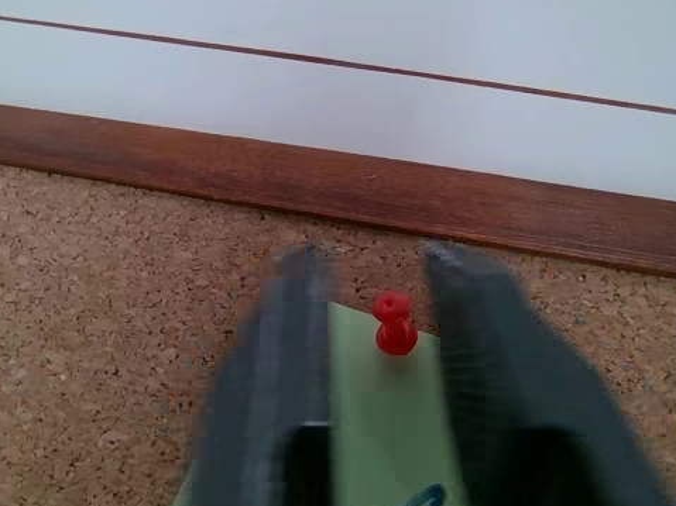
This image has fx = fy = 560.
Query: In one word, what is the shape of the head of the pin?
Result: Round
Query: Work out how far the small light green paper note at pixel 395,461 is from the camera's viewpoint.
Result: Approximately 10.2 centimetres
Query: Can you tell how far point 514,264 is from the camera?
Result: Approximately 12.3 centimetres
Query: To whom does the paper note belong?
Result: The photo cannot show this.
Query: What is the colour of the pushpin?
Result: The pushpin is red.
